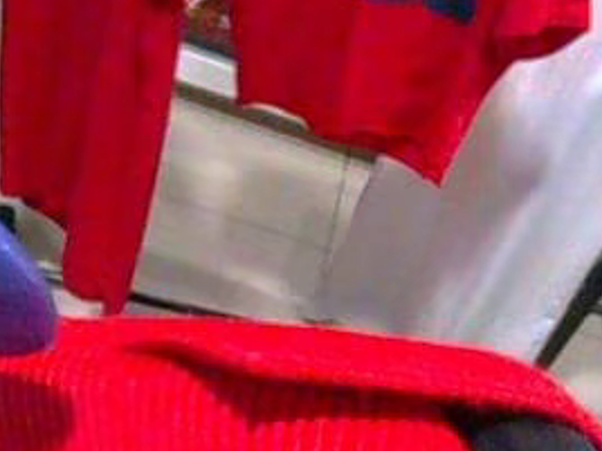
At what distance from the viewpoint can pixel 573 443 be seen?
0.224ft

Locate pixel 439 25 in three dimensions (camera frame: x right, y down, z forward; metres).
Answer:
(0.138, -0.196, 0.913)

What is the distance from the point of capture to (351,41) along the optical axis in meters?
0.949

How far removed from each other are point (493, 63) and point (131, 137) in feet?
1.205

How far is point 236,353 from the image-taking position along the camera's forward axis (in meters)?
0.079

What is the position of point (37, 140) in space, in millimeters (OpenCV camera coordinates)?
(-314, -98, 1132)

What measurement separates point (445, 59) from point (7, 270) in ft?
2.865

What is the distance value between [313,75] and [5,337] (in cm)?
94.6

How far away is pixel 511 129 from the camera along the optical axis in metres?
1.032

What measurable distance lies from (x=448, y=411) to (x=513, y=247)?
102.8 centimetres

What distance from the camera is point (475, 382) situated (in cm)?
7.3

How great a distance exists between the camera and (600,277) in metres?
1.091

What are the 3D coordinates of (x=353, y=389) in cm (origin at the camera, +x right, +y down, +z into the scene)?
(0.4, 1.4, 7.3)

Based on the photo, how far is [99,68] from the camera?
0.927m

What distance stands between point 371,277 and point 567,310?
0.898ft

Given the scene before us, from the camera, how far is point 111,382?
82 mm

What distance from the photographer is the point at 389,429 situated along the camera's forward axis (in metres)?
0.070
